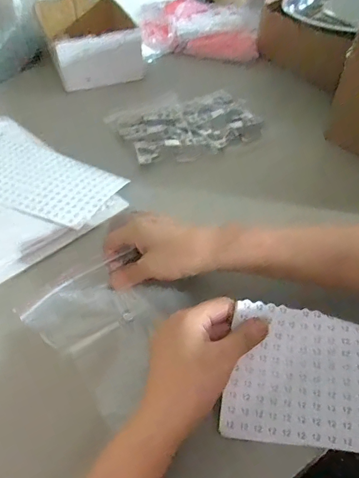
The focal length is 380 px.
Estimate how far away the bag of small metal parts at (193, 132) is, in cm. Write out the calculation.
Edge pixels: (105, 120), (262, 126)
Real size ≈ 26.2 cm
Size in the image = √((262 - 105)² + (126 - 120)²) = 157 px
Distance from the camera = focal length × real size / size in the image = 380 × 26.2 / 157 = 63.4 cm
